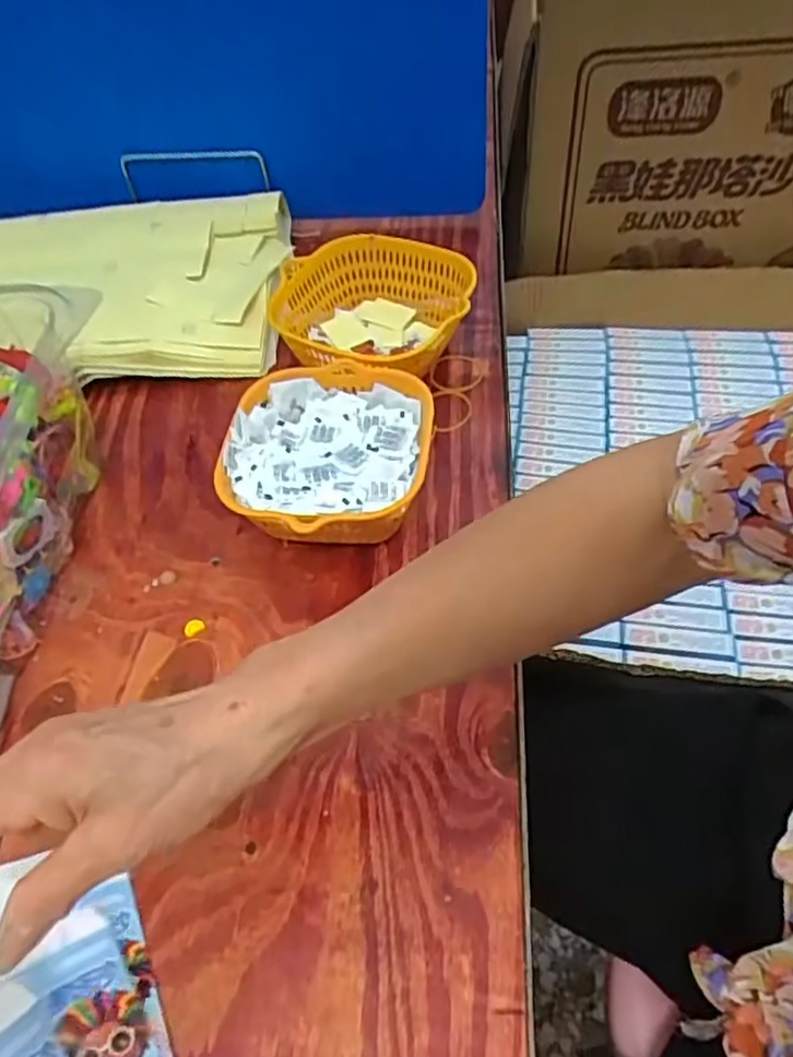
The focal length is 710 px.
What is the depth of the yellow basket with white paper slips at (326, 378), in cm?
48.9
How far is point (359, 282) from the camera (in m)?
0.54
